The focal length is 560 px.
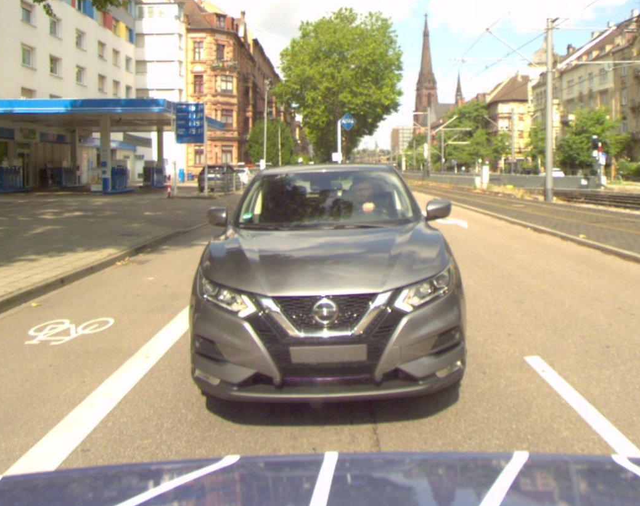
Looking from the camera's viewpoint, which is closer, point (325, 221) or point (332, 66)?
point (325, 221)

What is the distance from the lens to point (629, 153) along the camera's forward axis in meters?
65.6

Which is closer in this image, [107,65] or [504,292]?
[504,292]

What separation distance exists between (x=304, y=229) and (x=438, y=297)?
2319 mm

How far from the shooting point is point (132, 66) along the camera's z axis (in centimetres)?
5359

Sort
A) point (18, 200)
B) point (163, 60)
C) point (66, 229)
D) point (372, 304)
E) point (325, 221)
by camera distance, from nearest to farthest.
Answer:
1. point (372, 304)
2. point (325, 221)
3. point (66, 229)
4. point (18, 200)
5. point (163, 60)

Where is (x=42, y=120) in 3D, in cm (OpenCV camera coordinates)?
(-1681, -807, 3369)

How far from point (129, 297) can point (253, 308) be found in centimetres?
525

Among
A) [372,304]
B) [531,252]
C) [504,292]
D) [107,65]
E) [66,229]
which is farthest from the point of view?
[107,65]

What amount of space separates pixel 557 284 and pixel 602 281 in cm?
62

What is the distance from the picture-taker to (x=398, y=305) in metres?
3.20

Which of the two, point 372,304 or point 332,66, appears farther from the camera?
point 332,66

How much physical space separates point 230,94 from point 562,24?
39.6 m

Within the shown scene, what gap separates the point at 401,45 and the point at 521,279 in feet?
210

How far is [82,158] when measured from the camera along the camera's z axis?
43.7 meters

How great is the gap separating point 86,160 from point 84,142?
1.63 meters

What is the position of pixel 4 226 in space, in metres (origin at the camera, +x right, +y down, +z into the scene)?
(-8.40, -0.78, 15.23)

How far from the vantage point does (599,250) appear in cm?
958

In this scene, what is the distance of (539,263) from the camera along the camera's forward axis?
9.04m

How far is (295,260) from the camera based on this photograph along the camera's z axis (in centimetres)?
394

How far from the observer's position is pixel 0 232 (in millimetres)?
13870

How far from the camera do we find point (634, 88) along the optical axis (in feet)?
210

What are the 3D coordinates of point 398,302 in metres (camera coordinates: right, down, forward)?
(0.45, 0.27, 3.23)
